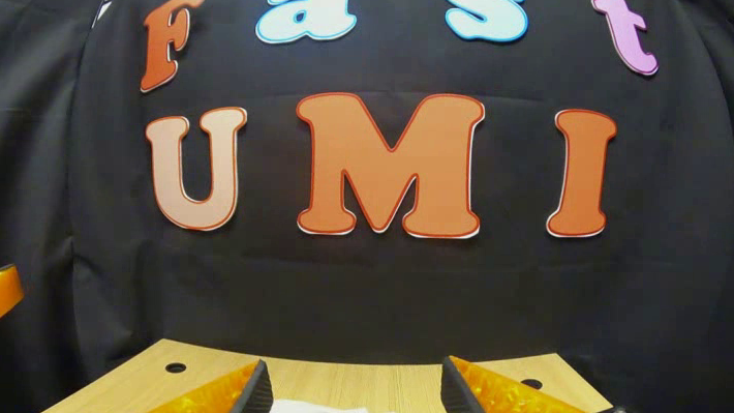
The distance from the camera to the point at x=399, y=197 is 0.641 meters.
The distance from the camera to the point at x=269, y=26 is 0.614 meters.
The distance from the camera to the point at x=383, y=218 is 0.651 meters.
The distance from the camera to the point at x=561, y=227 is 0.639 meters.
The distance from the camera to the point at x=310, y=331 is 0.716 meters.
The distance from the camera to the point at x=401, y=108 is 0.619 meters.
